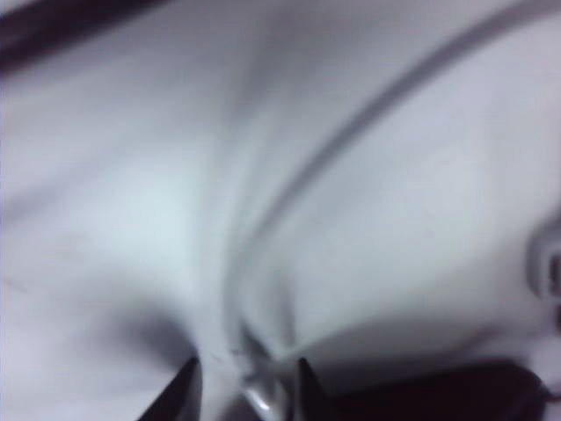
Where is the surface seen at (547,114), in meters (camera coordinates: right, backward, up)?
(0.060, -0.090, 0.022)

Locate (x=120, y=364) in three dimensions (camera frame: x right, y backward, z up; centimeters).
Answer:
(-3.9, -9.8, -3.7)

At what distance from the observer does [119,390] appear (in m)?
0.102

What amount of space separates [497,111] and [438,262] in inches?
1.60

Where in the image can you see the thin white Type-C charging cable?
[377, 114]

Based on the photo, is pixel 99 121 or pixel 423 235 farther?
pixel 423 235

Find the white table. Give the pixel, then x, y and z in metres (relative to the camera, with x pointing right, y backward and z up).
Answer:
(132,220), at (-0.029, -0.080, -0.002)

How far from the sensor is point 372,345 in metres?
0.117

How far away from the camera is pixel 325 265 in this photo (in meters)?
0.096

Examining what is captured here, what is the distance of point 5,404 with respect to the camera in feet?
0.316

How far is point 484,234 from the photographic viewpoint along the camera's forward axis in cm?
10.4

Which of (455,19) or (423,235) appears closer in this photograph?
(455,19)

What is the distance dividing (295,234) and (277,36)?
4.1cm

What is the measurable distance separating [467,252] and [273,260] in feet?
0.175

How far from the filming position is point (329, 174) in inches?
3.27

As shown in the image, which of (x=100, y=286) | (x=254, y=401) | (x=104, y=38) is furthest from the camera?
(x=254, y=401)

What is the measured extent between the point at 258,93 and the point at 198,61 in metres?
0.012

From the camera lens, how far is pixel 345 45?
0.072 metres

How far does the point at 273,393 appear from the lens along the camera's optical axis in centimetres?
11.2
